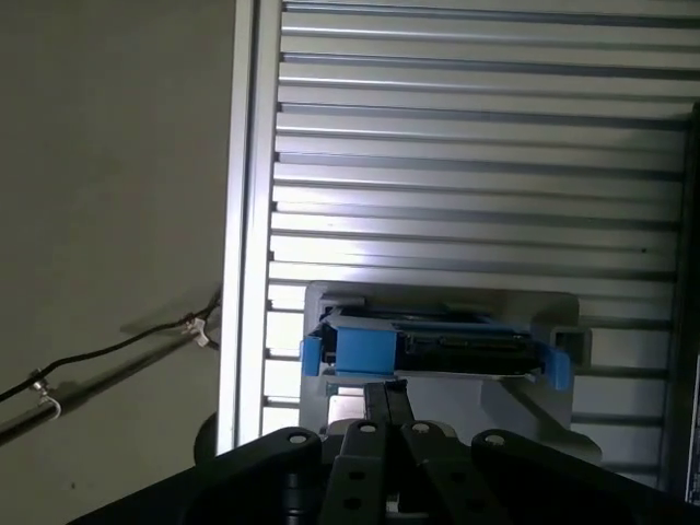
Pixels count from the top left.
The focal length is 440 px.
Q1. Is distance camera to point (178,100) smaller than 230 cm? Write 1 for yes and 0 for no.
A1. 1

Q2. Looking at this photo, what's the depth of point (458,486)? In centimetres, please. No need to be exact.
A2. About 9 cm.

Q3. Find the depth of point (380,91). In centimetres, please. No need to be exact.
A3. 35 cm.

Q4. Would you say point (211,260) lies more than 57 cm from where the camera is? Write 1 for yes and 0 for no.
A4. 1

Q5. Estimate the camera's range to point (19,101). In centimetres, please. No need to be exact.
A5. The depth is 121 cm.

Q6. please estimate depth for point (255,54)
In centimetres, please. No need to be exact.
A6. 35 cm or so.

